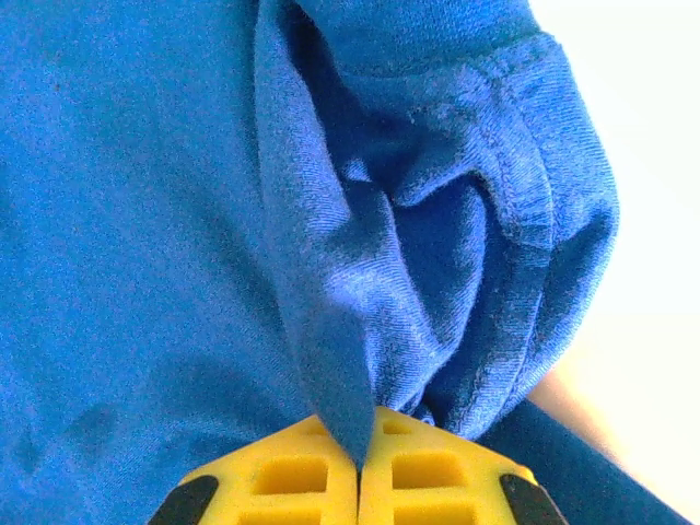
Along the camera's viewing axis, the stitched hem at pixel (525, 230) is 8.7 cm out.
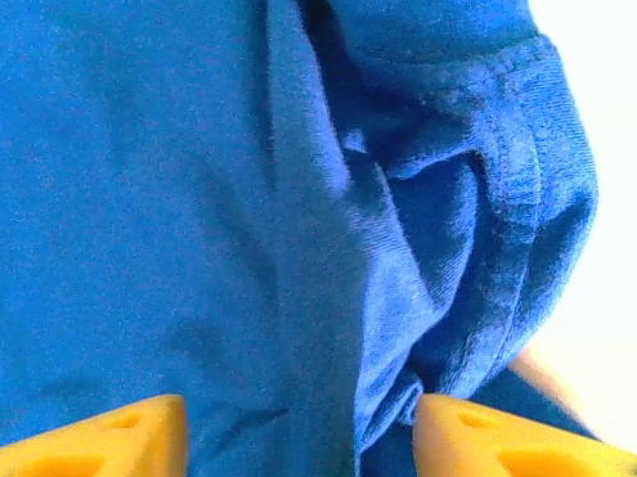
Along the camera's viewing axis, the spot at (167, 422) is 8.0 cm out.
